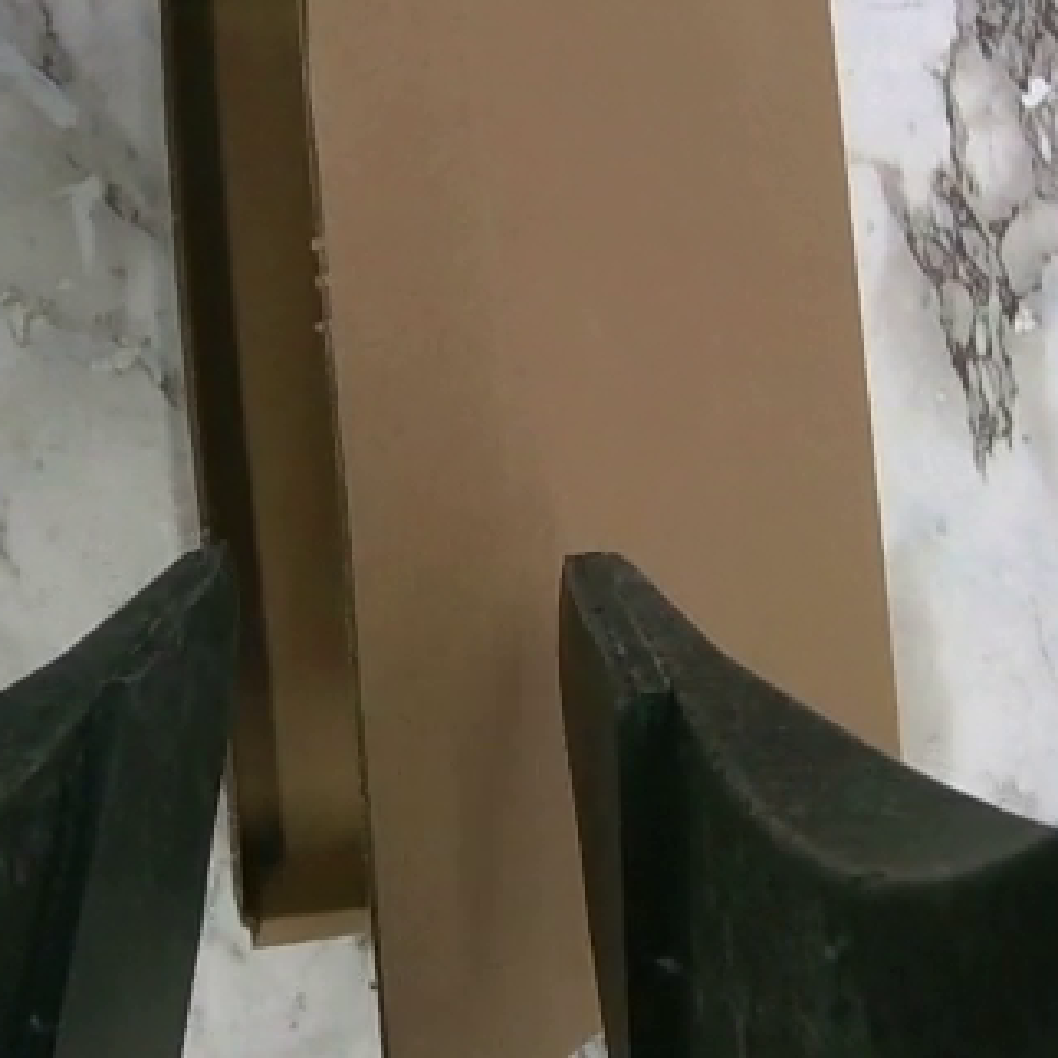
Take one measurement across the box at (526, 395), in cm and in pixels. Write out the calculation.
Actual size ≈ 13.7 cm
Edges: (194, 426), (861, 365)
Size in pixels = √((861 − 194)² + (426 − 365)²) = 670 px
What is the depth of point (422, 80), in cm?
16.3
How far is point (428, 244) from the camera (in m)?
0.160
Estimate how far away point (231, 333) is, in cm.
26.7
